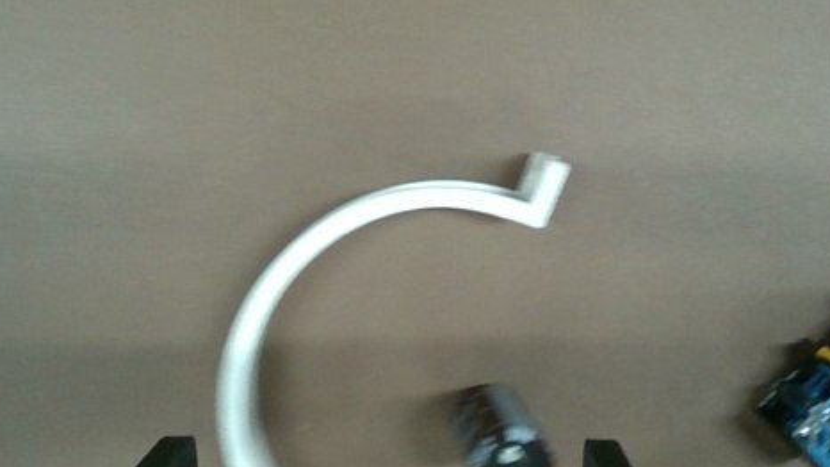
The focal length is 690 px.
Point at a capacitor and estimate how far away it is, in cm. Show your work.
Location: (504, 444)
Opposite edges: (465, 454), (541, 435)
Size in the image = sqrt((541 - 465)^2 + (454 - 435)^2) = 78 px
Physical size ≈ 2.7 cm
Distance from the camera = focal length * physical size / size in the image = 690 * 2.7 / 78 = 23.9 cm
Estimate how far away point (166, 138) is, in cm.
25.4
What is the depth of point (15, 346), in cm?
25.4
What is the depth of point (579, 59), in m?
0.269
